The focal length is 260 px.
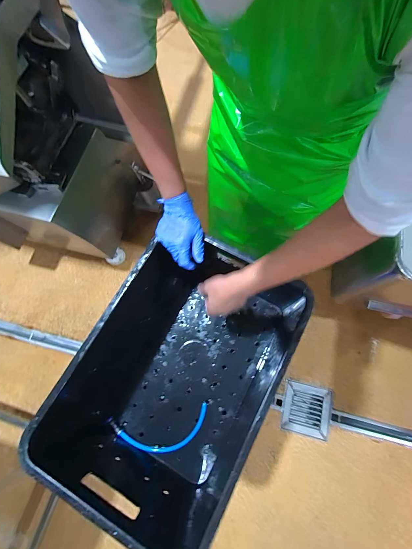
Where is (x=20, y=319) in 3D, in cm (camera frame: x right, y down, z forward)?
(-86.7, 20.6, 129.7)

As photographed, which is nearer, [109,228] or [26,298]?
[109,228]

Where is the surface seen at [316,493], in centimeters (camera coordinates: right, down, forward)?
(43.2, 83.6, 99.6)

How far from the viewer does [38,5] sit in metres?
0.516

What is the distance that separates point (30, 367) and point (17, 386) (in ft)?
0.274

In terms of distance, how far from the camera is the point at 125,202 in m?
1.231

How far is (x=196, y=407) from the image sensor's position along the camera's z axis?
681mm

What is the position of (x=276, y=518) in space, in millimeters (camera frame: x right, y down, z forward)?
(267, 897, 976)

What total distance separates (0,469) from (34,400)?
9.73 inches

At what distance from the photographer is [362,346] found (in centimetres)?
113.1

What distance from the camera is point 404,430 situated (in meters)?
1.029

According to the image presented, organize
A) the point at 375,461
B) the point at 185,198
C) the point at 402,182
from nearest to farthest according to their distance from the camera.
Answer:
the point at 402,182 → the point at 185,198 → the point at 375,461

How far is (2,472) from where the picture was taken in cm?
111.9

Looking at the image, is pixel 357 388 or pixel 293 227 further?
pixel 357 388

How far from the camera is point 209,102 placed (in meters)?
1.597

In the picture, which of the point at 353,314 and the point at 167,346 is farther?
the point at 353,314

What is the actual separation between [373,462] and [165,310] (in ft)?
3.405

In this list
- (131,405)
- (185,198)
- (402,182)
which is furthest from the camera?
(131,405)

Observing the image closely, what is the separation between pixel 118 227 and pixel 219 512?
108.3cm

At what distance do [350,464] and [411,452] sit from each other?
0.833 feet

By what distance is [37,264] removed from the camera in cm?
135.2

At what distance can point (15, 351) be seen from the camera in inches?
49.71

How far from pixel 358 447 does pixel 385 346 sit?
0.425 meters
